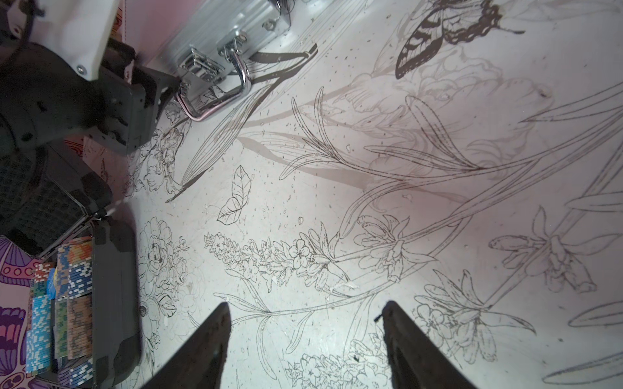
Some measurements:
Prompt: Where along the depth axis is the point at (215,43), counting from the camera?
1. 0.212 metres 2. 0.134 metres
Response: 1.

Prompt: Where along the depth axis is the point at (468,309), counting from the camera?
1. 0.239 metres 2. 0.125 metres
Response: 2.

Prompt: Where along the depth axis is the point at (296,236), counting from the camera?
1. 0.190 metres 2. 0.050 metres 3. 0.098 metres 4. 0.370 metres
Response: 1.

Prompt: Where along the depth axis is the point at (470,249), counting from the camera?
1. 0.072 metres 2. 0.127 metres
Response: 2.

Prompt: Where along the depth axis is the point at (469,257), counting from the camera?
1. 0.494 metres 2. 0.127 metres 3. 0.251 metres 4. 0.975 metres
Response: 2.

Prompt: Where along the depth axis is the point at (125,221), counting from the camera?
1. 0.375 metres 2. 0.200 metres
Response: 1.

